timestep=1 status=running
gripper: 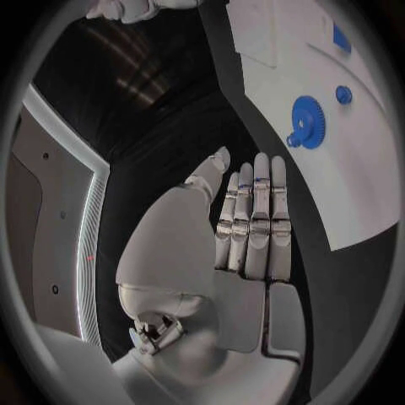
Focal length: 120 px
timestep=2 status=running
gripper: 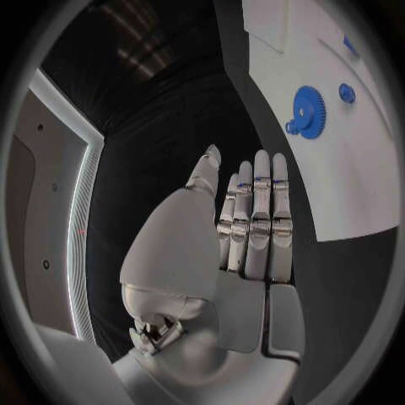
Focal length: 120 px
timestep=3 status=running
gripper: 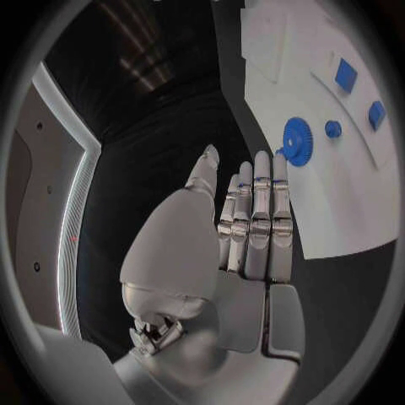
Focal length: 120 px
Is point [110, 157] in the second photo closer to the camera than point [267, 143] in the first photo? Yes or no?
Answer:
No.
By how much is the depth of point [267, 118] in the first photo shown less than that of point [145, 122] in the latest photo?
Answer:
90.1 cm.
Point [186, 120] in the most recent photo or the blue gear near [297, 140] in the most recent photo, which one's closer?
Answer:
The blue gear near [297, 140] in the most recent photo.
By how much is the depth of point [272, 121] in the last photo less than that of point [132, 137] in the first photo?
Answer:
106.7 cm.
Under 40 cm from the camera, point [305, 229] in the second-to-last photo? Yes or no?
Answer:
Yes.
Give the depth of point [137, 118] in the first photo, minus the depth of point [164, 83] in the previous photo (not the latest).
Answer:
14.7 cm.
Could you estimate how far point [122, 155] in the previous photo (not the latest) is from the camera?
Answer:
103.9 cm.
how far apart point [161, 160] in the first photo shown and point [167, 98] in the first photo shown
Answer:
60.6 cm.
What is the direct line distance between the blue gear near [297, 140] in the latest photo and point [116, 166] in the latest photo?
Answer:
147.1 cm.
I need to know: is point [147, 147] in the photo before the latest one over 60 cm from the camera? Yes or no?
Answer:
Yes.
